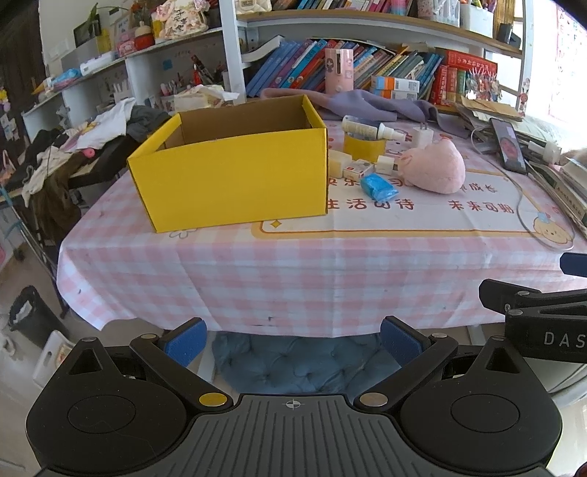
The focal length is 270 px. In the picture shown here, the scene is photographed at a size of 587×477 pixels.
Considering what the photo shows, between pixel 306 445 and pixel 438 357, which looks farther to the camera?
pixel 438 357

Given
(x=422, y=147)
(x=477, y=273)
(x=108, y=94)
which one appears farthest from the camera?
(x=108, y=94)

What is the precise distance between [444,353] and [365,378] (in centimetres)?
87.1

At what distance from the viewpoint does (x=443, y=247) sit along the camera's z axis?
300 millimetres

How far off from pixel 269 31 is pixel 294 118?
670 mm

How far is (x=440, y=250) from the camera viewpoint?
11.70 inches

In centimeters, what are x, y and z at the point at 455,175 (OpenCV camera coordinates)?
(23.7, -11.6, 34.5)

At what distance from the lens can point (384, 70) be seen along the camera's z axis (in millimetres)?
680

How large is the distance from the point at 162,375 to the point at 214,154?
0.865ft

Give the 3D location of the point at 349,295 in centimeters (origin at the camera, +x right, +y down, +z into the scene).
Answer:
(7.1, 5.5, 35.4)

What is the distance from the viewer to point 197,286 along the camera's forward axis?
1.226ft

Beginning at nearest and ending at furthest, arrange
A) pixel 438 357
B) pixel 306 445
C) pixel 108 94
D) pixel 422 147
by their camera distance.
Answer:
pixel 306 445, pixel 438 357, pixel 422 147, pixel 108 94

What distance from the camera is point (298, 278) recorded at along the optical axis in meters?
0.339

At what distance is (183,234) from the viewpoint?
345 mm

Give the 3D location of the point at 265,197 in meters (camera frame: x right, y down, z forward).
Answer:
(-0.036, -0.067, 0.327)

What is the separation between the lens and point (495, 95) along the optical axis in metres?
0.629

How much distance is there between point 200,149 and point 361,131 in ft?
1.002

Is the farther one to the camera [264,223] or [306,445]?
[264,223]

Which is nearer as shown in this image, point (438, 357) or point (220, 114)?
point (438, 357)

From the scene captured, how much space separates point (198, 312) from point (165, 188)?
0.701ft

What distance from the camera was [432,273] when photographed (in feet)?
1.042

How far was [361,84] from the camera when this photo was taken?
2.382ft

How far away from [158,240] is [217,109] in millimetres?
263
